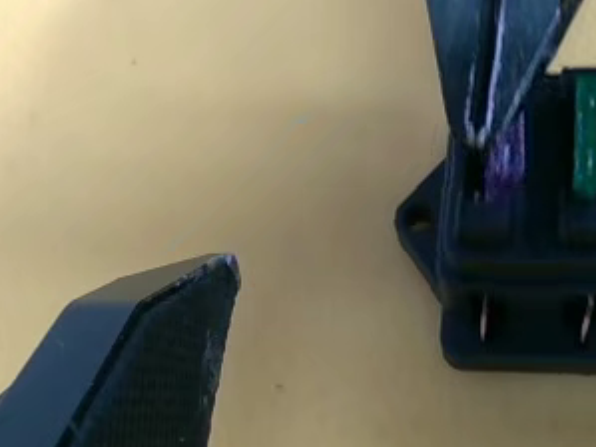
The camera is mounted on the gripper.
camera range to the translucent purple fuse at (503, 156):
11cm.
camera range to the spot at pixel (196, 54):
18cm.
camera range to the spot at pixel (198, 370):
9cm.
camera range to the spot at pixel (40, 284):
16cm.
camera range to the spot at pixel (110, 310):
8cm.
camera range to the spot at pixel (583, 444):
12cm.
